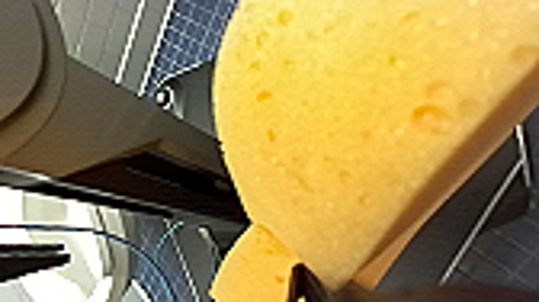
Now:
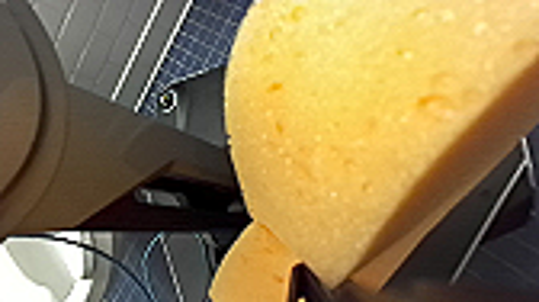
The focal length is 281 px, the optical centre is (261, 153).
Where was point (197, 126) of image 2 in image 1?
[194, 124]
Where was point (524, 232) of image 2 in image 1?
[530, 211]
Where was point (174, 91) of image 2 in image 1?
[170, 88]
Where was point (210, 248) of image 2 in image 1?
[215, 248]
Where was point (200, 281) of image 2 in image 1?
[209, 273]
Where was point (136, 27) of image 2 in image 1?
[128, 15]
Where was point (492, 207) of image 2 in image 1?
[485, 207]
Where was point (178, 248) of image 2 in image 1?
[186, 243]
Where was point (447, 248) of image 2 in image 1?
[439, 248]
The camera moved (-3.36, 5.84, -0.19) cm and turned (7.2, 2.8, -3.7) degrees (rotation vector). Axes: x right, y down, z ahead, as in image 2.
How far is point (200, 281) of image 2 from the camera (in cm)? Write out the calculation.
Same point in image 1: (209, 273)
Lens distortion: small
Without the rotation = (209, 273) rotated by (-7.2, -2.8, 3.7) degrees = (181, 315)
Disparity in y = 315 - 281 = 34 px
Pixels from centre = 315 - 153 = 162 px
Depth = (focal length · move down - pixels from centre · move ahead) / disparity = (281 · 5.84 - 162 · (-0.19)) / 34 = (1641.04 - (-30.78)) / 34 = 1671.82 / 34 = 49.2 cm
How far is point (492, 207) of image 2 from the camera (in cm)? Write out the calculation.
Same point in image 1: (485, 207)
Lens distortion: small
Without the rotation = (485, 207) rotated by (-7.2, -2.8, 3.7) degrees = (466, 256)
Disparity in y = 256 - 207 = 49 px
Pixels from centre = 256 - 153 = 103 px
Depth = (focal length · move down - pixels from centre · move ahead) / disparity = (281 · 5.84 - 103 · (-0.19)) / 49 = (1641.04 - (-19.57)) / 49 = 1660.61 / 49 = 33.9 cm
